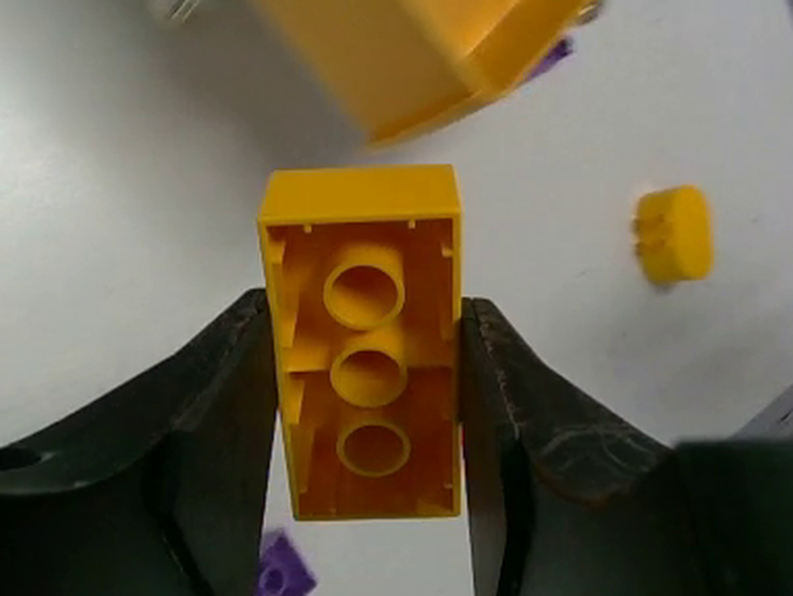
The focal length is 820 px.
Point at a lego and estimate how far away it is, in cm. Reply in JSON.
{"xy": [362, 244], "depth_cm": 13.5}
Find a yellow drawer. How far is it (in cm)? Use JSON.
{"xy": [482, 1], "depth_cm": 36.3}
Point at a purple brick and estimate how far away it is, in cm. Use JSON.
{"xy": [283, 576], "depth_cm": 35.7}
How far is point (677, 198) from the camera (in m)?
0.535
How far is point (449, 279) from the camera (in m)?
0.135
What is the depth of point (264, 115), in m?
0.407
